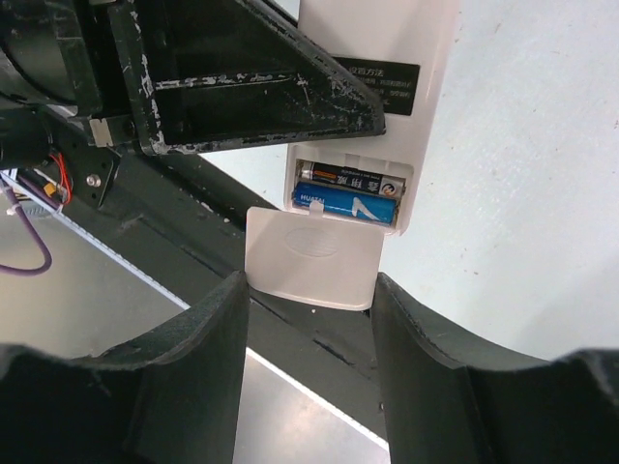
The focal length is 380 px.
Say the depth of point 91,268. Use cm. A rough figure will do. 46 centimetres
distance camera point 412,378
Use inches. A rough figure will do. 3 inches
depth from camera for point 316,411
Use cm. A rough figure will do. 43 centimetres
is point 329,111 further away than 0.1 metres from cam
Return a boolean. true
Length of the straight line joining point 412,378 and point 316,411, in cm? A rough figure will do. 39 centimetres
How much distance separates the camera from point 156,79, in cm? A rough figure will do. 13 centimetres
